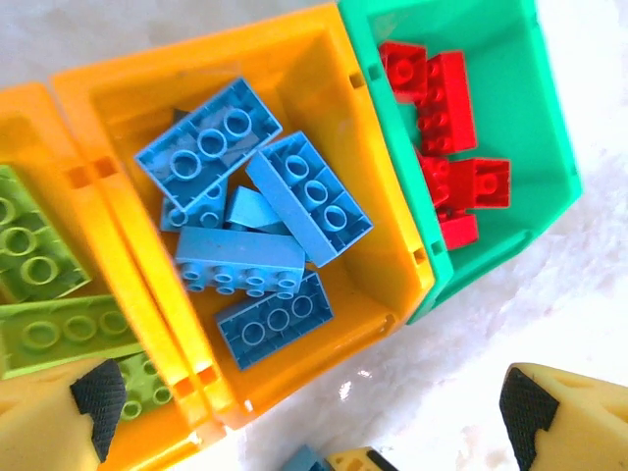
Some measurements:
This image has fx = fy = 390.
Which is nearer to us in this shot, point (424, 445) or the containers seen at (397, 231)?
The containers seen at (397, 231)
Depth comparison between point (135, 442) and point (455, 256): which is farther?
Point (455, 256)
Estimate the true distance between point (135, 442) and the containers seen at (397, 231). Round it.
16 cm
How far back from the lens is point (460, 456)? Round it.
31 cm
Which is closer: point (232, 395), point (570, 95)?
Point (232, 395)
